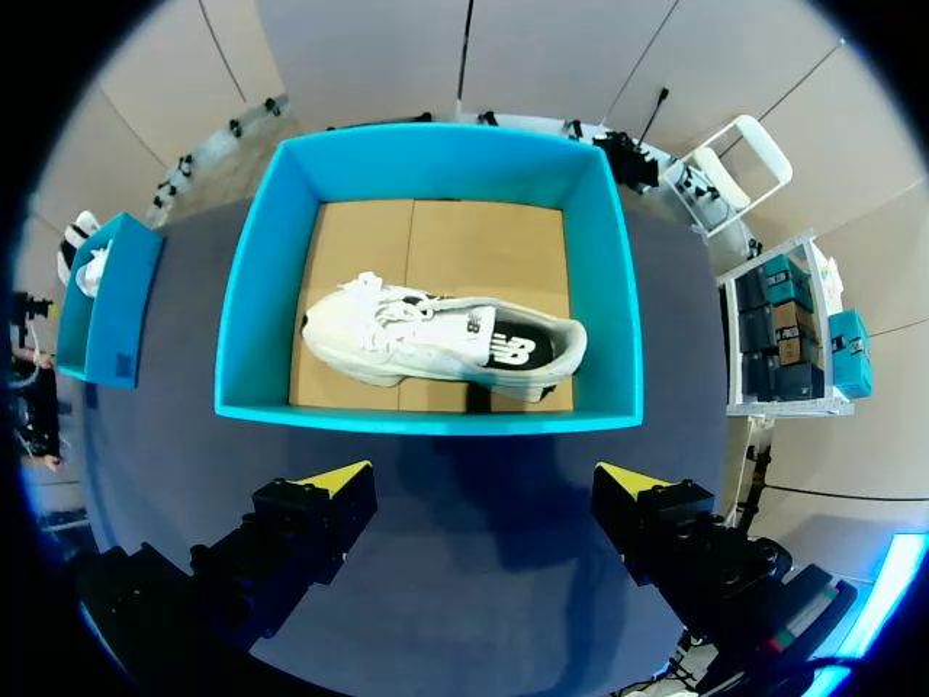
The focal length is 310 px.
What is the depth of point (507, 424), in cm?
21.8
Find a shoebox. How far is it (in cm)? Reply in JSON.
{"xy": [395, 173], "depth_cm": 32.0}
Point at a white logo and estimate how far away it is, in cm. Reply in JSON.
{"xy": [511, 352], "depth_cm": 32.0}
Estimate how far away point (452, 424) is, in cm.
21.3
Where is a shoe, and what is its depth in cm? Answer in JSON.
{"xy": [379, 333], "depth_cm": 26.4}
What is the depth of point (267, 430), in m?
0.315
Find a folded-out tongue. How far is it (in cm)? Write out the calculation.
Location: (462, 333)
Edges: (417, 336), (491, 336)
Size in pixels = 491 - 417 = 74 px
Real size ≈ 6.4 cm
Depth = focal length · real size / size in pixels = 310 · 6.4 / 74 = 26.8 cm
